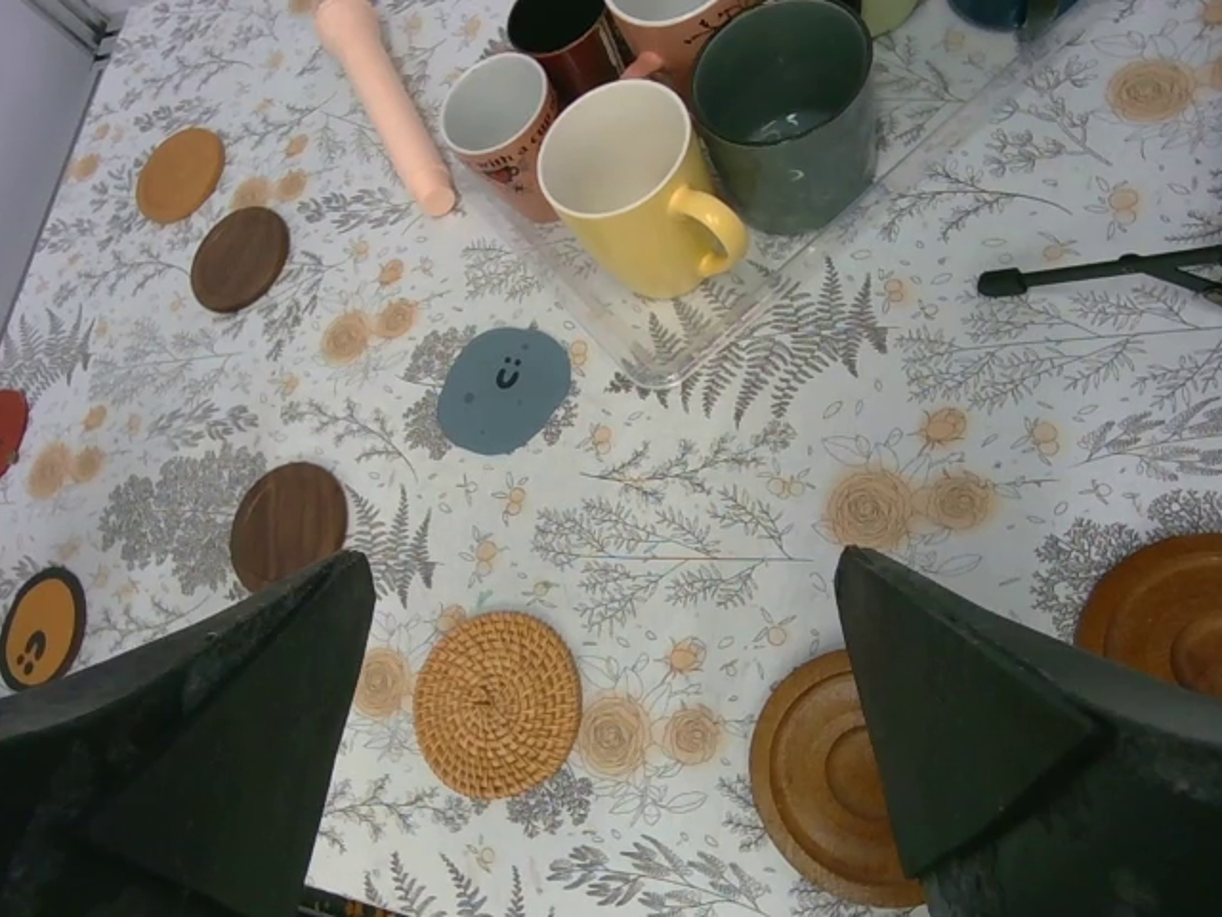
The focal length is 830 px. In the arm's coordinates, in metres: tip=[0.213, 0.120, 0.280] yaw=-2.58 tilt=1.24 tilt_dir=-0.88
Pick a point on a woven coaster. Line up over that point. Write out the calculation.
Woven coaster: at (495, 692)
Spot straight below the gripper: (815, 684)
Offset right in the picture ≈ -0.169 m
Offset up in the picture ≈ 0.001 m
Picture right, in the arm's axes = (cos(yaw), sin(yaw)) = (cos(-2.58), sin(-2.58)) = (-0.846, -0.533)
Picture up, in the arm's axes = (-sin(yaw), cos(yaw)) = (0.533, -0.846)
Move = offset right × picture right + offset up × picture up = -0.169 × (-0.846, -0.533) + 0.001 × (0.533, -0.846) = (0.144, 0.089) m
Goal = tip + move = (0.213, 0.120) + (0.144, 0.089) = (0.357, 0.209) m
Distance to move = √(0.144² + 0.089²) = 0.169 m
Lined up before moving (within 0.02 m)? 0.169 ≥ 0.02, so no
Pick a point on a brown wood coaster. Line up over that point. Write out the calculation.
Brown wood coaster: at (1221, 612)
Spot straight below the gripper: (815, 684)
Offset right in the picture ≈ 0.168 m
Offset up in the picture ≈ 0.022 m
Picture right, in the arm's axes = (cos(yaw), sin(yaw)) = (cos(-2.58), sin(-2.58)) = (-0.846, -0.533)
Picture up, in the arm's axes = (-sin(yaw), cos(yaw)) = (0.533, -0.846)
Move = offset right × picture right + offset up × picture up = 0.168 × (-0.846, -0.533) + 0.022 × (0.533, -0.846) = (-0.130, -0.108) m
Goal = tip + move = (0.213, 0.120) + (-0.130, -0.108) = (0.083, 0.012) m
Distance to move = √((-0.130)² + (-0.108)²) = 0.169 m
Lined up before moving (within 0.02 m)? 0.169 ≥ 0.02, so no
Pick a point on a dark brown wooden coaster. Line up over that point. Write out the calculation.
Dark brown wooden coaster: at (287, 533)
Spot straight below the gripper: (815, 684)
Offset right in the picture ≈ -0.324 m
Offset up in the picture ≈ 0.103 m
Picture right, in the arm's axes = (cos(yaw), sin(yaw)) = (cos(-2.58), sin(-2.58)) = (-0.846, -0.533)
Picture up, in the arm's axes = (-sin(yaw), cos(yaw)) = (0.533, -0.846)
Move = offset right × picture right + offset up × picture up = -0.324 × (-0.846, -0.533) + 0.103 × (0.533, -0.846) = (0.329, 0.086) m
Goal = tip + move = (0.213, 0.120) + (0.329, 0.086) = (0.542, 0.206) m
Distance to move = √(0.329² + 0.086²) = 0.340 m
Lined up before moving (within 0.02 m)? 0.340 ≥ 0.02, so no
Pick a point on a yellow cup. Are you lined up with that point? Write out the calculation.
Yellow cup: at (625, 176)
Spot straight below the gripper: (815, 684)
Offset right in the picture ≈ -0.066 m
Offset up in the picture ≈ 0.255 m
Picture right, in the arm's axes = (cos(yaw), sin(yaw)) = (cos(-2.58), sin(-2.58)) = (-0.846, -0.533)
Picture up, in the arm's axes = (-sin(yaw), cos(yaw)) = (0.533, -0.846)
Move = offset right × picture right + offset up × picture up = -0.066 × (-0.846, -0.533) + 0.255 × (0.533, -0.846) = (0.192, -0.181) m
Goal = tip + move = (0.213, 0.120) + (0.192, -0.181) = (0.405, -0.061) m
Distance to move = √(0.192² + (-0.181)²) = 0.264 m
Lined up (within 0.02 m)? 0.264 ≥ 0.02, so no
